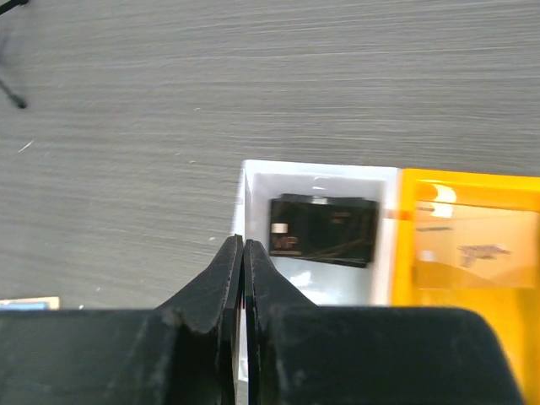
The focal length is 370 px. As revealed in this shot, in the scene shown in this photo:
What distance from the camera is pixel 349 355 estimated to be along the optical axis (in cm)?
3.2

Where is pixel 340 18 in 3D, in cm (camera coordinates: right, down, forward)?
(7.6, -20.0, 40.0)

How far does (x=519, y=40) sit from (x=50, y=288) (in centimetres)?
55.3

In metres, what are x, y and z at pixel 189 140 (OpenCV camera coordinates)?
(-0.092, -0.071, 0.412)

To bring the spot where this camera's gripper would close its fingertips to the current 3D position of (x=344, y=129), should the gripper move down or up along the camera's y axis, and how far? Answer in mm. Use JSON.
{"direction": "up", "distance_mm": 90}

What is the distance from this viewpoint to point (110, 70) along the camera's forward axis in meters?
0.468

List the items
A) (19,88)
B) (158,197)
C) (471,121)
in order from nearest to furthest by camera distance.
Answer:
(471,121), (158,197), (19,88)

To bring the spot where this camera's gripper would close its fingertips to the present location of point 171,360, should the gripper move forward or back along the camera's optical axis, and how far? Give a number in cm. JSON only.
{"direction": "back", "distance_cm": 11.4}

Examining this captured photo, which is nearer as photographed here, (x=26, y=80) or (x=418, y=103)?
(x=418, y=103)

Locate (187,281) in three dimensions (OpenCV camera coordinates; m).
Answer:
(-0.086, 0.082, 0.373)

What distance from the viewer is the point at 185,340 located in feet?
0.136

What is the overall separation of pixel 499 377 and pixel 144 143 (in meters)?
0.437

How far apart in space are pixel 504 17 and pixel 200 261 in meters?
0.379

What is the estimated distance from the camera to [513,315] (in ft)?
0.966

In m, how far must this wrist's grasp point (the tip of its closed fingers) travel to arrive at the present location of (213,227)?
0.236

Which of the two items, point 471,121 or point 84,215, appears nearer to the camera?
point 471,121

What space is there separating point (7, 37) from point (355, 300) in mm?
629

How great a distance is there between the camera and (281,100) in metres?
0.395

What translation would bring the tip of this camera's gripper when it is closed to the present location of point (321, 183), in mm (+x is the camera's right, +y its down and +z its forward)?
(52, -33, 149)

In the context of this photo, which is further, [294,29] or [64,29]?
[64,29]

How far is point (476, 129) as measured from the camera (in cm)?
33.9

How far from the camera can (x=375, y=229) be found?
1.027 ft

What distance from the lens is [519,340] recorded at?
0.289m

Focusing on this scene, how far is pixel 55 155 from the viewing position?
458 mm

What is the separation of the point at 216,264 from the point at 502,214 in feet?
0.875

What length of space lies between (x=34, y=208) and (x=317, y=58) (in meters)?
0.392

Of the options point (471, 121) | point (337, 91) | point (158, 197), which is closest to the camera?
point (471, 121)
